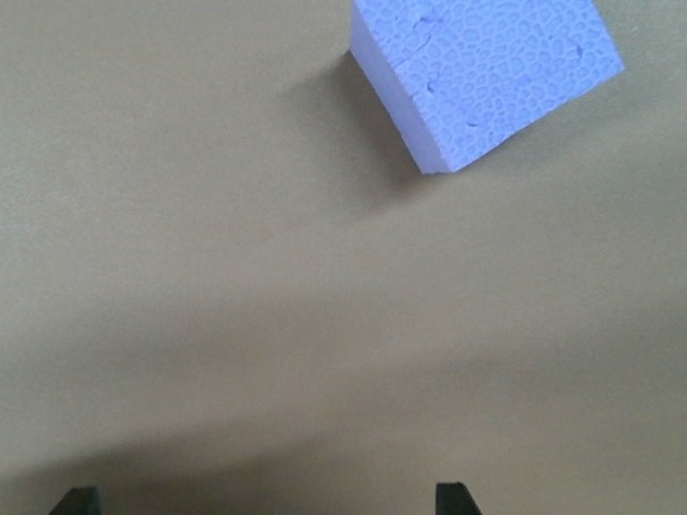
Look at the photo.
How far is the light blue block at (478, 36) displaced sideways from the gripper fingers?
right by 2 inches
How far from the camera would you say the light blue block at (478, 36) is?
6 inches
Homework: in the wrist camera image, how far above or below the gripper axis is the light blue block at (478, 36)?
up by 5 inches
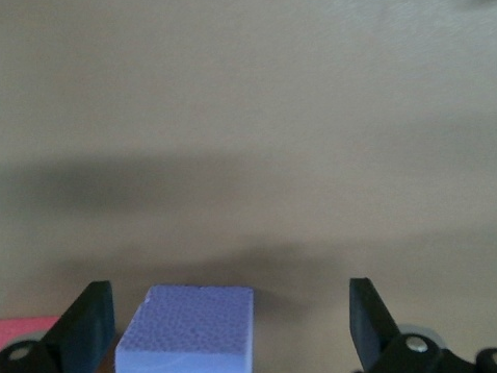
How far is the purple block at (188, 334) displaced sideways from the gripper fingers?
left by 1 inch
How far from the camera would you say the purple block at (188, 334) is?
8 inches
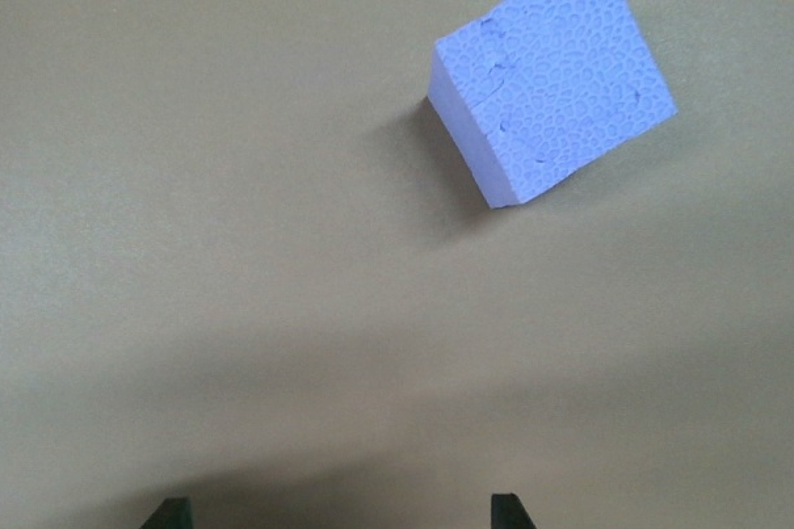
How far from the camera would you say the light blue block at (545, 84) is?
6 inches
